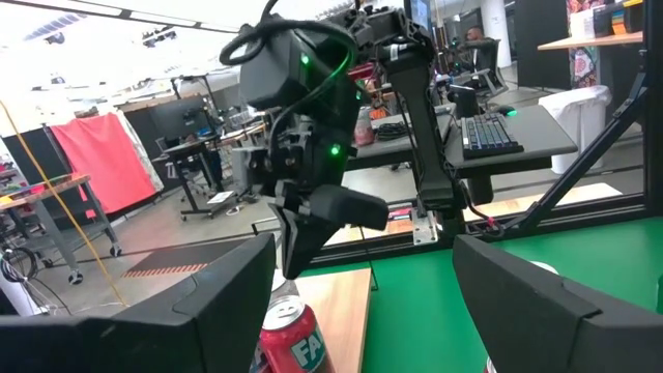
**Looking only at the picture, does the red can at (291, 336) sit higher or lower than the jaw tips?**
lower

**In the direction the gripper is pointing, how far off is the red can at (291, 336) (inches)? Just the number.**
6.9

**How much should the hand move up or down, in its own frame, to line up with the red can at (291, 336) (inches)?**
8.0 down

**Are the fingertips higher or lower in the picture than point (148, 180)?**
lower

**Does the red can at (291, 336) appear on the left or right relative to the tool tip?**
left

